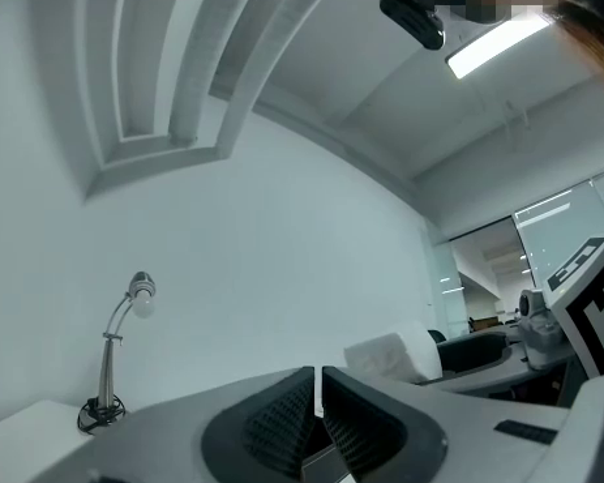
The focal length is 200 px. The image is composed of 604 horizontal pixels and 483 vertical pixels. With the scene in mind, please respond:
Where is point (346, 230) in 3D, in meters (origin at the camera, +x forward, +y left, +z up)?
(1.272, -0.289, 0.076)

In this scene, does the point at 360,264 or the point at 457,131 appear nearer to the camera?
the point at 360,264

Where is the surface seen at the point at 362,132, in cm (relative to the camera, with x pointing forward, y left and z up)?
(245.7, -77.3, 148.2)

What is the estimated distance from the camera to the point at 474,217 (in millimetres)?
2168

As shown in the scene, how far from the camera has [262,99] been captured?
1634 mm

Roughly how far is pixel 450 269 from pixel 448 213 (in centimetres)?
89.7

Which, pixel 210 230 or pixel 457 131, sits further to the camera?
pixel 457 131

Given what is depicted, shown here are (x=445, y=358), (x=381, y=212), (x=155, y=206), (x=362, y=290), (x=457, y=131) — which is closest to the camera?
(x=445, y=358)

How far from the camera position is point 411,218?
1994 mm

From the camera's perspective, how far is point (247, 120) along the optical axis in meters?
1.210

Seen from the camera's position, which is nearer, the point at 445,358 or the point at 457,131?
the point at 445,358

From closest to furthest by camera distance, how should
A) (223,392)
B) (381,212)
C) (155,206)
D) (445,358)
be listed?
(223,392)
(445,358)
(155,206)
(381,212)

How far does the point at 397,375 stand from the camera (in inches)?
4.39

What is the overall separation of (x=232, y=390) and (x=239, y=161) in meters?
1.133

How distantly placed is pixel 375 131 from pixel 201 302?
9.131ft

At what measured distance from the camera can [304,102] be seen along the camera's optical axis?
2012 millimetres

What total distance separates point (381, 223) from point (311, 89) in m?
1.622

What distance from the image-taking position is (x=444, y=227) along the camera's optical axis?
96.83 inches

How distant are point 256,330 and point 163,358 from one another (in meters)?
0.354

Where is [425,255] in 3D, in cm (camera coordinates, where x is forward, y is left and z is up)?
(186.3, -131.5, -11.6)

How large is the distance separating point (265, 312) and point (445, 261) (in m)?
2.347

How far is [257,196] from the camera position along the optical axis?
100.5 centimetres

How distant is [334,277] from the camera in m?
1.053
